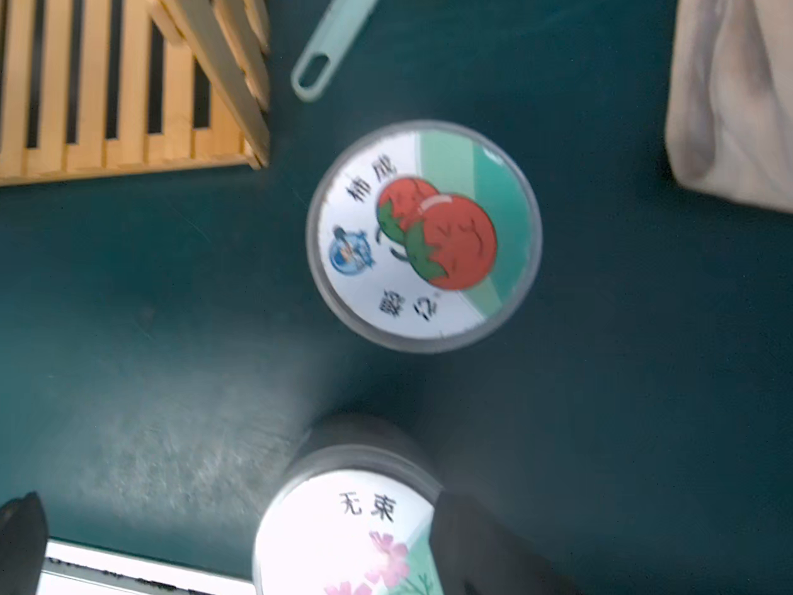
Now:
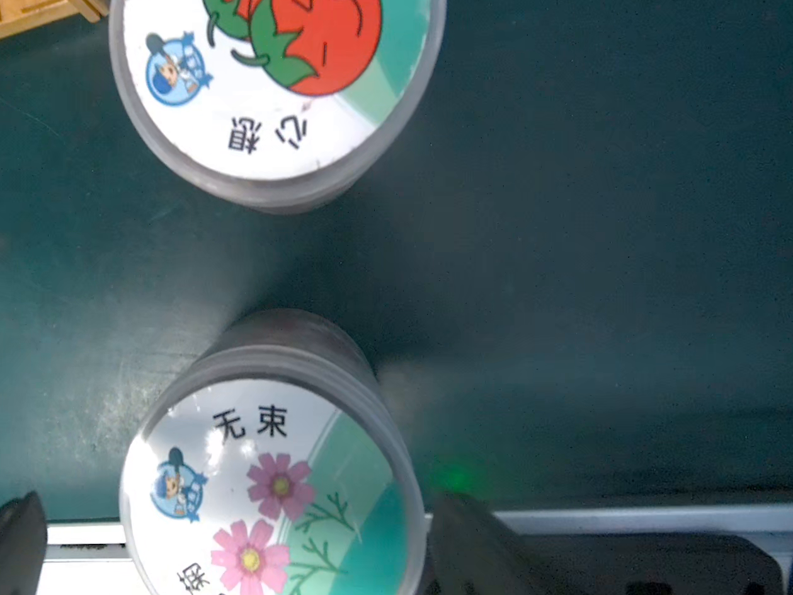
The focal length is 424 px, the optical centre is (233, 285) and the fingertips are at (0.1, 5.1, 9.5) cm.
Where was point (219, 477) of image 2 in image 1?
[336, 542]
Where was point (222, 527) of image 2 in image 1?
[332, 583]
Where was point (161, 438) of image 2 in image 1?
[294, 502]
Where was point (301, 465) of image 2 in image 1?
[401, 546]
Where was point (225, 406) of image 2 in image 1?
[350, 488]
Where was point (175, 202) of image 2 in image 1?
[294, 311]
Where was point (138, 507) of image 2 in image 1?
[269, 552]
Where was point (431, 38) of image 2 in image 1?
[529, 270]
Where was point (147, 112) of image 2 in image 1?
[325, 274]
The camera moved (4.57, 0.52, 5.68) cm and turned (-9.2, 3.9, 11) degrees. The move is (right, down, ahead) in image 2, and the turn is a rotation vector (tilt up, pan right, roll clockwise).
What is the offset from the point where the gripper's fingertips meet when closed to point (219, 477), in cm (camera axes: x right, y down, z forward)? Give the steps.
In image 1: (336, 542)
Lens distortion: small
Without the rotation = (336, 542) rotated by (9.2, -3.9, -11) degrees = (336, 435)
Parallax in x = 336 - 219 = 117 px
Pixels from centre = 336 - 233 = 103 px
Depth = (focal length · move right - pixels from centre · move ahead) / parallax = (424 · 4.57 - 103 · 5.68) / 117 = (1937.68 - 585.04) / 117 = 1352.64 / 117 = 11.6 cm
Right of the camera ≈ -0.4 cm
Down from the camera ≈ 4.9 cm
From the fingertips = (right, down, depth) - fingertips = (-0.4, 4.9, 11.6) - (0.1, 5.1, 9.5) = (-0.5, -0.2, 2.1) cm
Would closing now pinch that exact spot? no
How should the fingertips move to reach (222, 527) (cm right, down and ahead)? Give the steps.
In image 1: (332, 583)
Lens distortion: small
Without the rotation = (332, 583) rotated by (9.2, -3.9, -11) degrees = (338, 469)
Parallax in x = 338 - 222 = 116 px
Pixels from centre = 338 - 233 = 105 px
Depth = (focal length · move right - pixels from centre · move ahead) / parallax = (424 · 4.57 - 105 · 5.68) / 116 = (1937.68 - 596.4) / 116 = 1341.28 / 116 = 11.6 cm
Right of the camera ≈ -0.3 cm
Down from the camera ≈ 6.2 cm
From the fingertips = (right, down, depth) - fingertips = (-0.3, 6.2, 11.6) - (0.1, 5.1, 9.5) = (-0.4, 1.1, 2.1) cm
Would closing now pinch that exact spot? no
